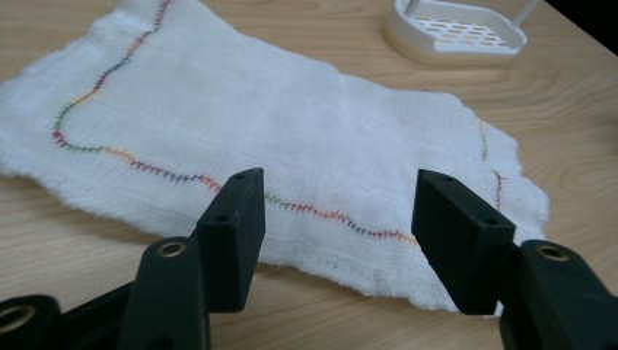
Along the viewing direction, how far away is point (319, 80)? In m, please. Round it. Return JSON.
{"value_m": 0.20}
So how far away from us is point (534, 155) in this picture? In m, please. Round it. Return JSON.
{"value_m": 0.25}
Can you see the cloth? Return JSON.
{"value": true}
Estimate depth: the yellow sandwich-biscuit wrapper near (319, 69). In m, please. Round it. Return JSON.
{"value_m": null}
